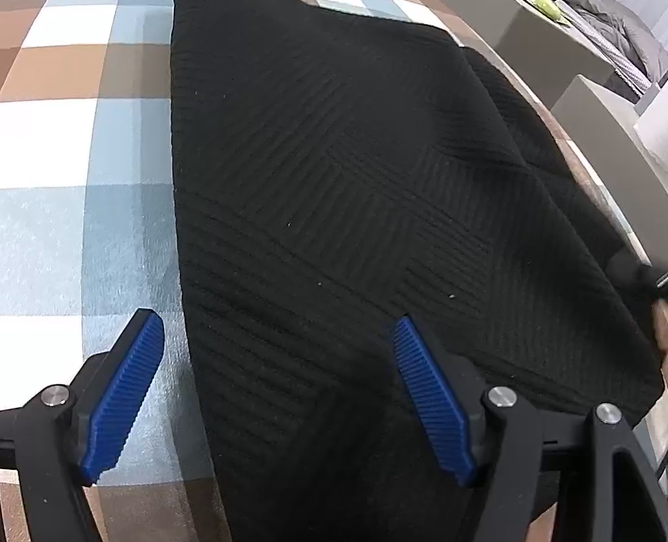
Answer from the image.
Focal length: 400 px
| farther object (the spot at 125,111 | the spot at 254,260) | The spot at 125,111. |
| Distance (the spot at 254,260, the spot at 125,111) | 13.8 cm. |
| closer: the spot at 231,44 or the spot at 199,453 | The spot at 199,453. |
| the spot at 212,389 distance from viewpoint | 12.5 cm. |
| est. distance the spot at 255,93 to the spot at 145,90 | 8.6 cm. |
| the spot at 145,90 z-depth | 21.3 cm. |
